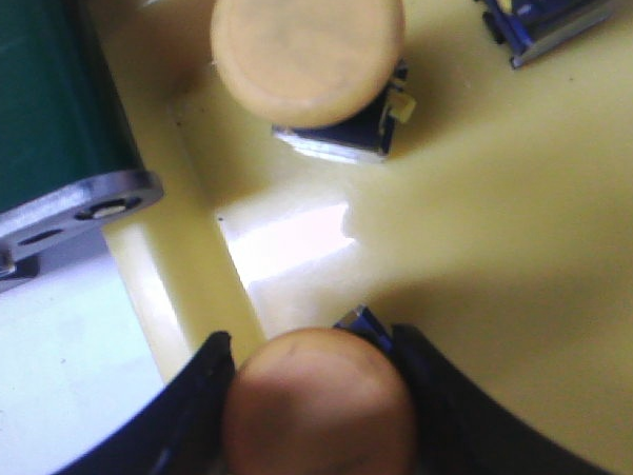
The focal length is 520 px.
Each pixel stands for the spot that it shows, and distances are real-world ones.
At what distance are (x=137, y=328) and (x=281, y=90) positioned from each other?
12.5cm

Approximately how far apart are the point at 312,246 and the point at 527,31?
0.090 meters

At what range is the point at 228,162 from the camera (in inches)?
7.12

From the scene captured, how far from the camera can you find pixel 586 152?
6.38 inches

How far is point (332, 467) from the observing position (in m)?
0.085

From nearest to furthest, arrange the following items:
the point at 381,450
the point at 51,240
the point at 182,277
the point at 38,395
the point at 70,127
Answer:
the point at 381,450 < the point at 70,127 < the point at 51,240 < the point at 182,277 < the point at 38,395

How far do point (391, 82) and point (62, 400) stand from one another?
16.4 centimetres

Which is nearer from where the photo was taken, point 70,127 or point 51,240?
point 70,127

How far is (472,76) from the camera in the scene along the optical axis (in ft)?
0.550

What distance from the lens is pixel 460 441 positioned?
0.242 feet

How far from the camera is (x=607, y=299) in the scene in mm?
161

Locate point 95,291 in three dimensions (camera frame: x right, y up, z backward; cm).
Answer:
(-8.2, -2.0, -19.3)

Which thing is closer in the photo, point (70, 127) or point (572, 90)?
point (70, 127)

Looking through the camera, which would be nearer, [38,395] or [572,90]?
[572,90]

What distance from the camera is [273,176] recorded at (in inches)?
7.03

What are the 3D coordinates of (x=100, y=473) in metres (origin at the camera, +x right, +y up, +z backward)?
(-0.027, -0.029, -0.065)

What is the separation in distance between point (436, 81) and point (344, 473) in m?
0.127

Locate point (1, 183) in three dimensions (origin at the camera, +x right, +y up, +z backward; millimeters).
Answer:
(-72, 12, -118)

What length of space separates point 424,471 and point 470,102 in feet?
0.417

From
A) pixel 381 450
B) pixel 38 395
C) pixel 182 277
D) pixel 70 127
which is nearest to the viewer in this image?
pixel 381 450

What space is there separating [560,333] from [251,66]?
0.411 feet

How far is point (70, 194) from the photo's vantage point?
0.376ft

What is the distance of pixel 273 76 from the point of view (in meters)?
0.099
